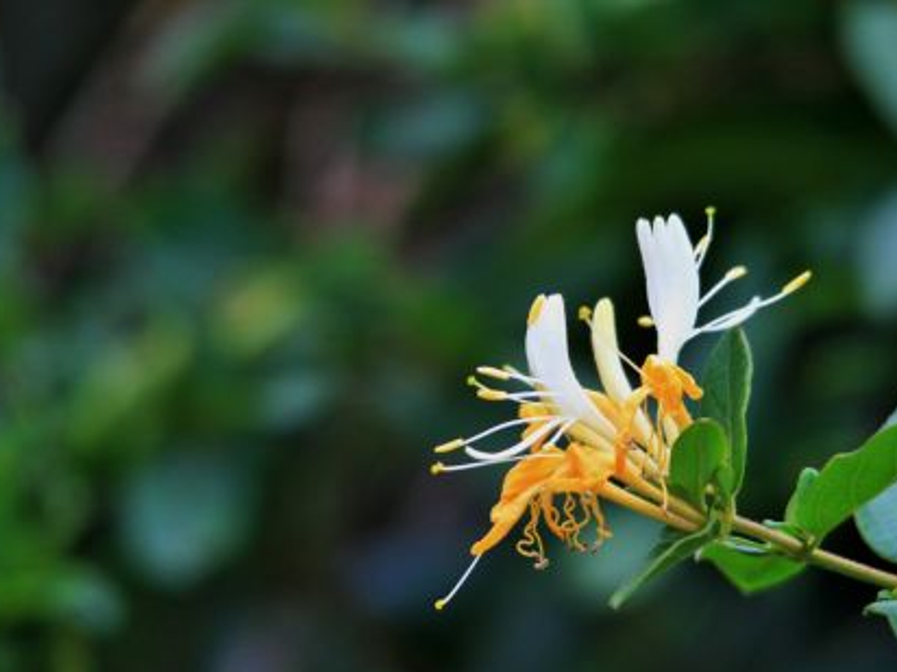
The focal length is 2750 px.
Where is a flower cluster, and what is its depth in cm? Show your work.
Location: (588, 418)
Edges: (440, 605), (710, 209)
Size in the image = √((710 − 440)² + (605 − 209)²) = 479 px
True size ≈ 7.1 cm
Depth = focal length × true size ÷ size in the image = 2750 × 7.1 ÷ 479 = 40.8 cm
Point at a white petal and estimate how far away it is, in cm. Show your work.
Location: (558, 364)
Edges: (534, 305), (604, 433)
Size in the image = √((604 − 534)² + (433 − 305)²) = 146 px
True size ≈ 2.2 cm
Depth = focal length × true size ÷ size in the image = 2750 × 2.2 ÷ 146 = 41.4 cm
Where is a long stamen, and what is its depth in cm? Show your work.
Location: (486, 464)
Edges: (432, 470), (558, 453)
Size in the image = √((558 − 432)² + (470 − 453)²) = 127 px
True size ≈ 2.0 cm
Depth = focal length × true size ÷ size in the image = 2750 × 2.0 ÷ 127 = 43.3 cm
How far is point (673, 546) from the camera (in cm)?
40.0
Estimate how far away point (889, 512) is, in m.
0.430
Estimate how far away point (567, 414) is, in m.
0.410
